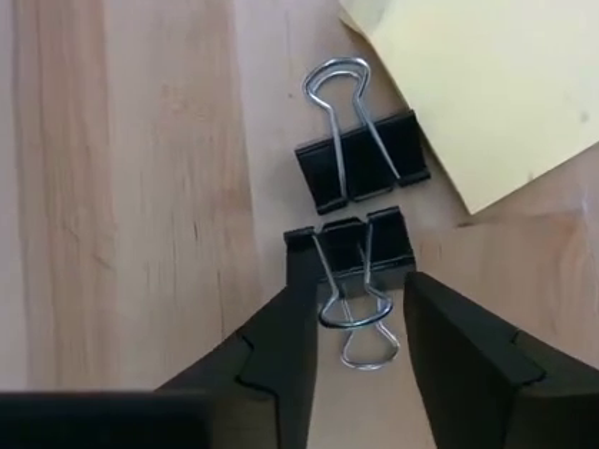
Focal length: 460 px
The spot at pixel (256,322) is less than 1.6 inches from camera, true? Yes or no?
Answer:
no
What distance separates the spot at pixel (250,99) from the camera? Roughly is fine. Say it as you would aloud.
Answer:
six inches
Say the depth of the spot at pixel (388,175). Roughly is fine. Say it as you would aloud.
Answer:
five inches
Compute the depth of the spot at pixel (596,140) in camera coordinates. Roughly is fine. Say it as you would aloud.
Answer:
five inches
Tell me the distance from the viewpoint to the spot at pixel (120,335). Roughly is fine. Say it as you would aloud.
Answer:
six inches
What's the camera's distance to the spot at pixel (389,295)? Roughly is fine. Say it as you would aloud.
Answer:
five inches
the depth at the spot at pixel (439,383)? Roughly is fine. Say it as you would aloud.
Answer:
three inches
Distance from the spot at pixel (256,322) to the spot at pixel (250,99)? Roughly is fine. Say it as you would aloud.
Answer:
three inches
